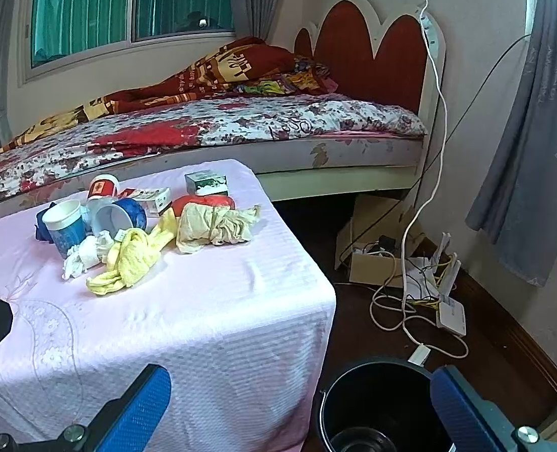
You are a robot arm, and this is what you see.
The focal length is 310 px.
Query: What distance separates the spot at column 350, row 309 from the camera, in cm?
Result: 92.4 cm, roughly.
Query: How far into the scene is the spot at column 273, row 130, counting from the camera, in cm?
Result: Its depth is about 86.0 cm.
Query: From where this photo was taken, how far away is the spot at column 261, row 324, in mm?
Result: 330 mm.
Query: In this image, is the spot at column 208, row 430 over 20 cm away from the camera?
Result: yep
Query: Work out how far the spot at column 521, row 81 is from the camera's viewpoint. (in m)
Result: Close to 0.526 m.
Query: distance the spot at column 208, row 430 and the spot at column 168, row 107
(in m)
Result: 1.246 m or so.
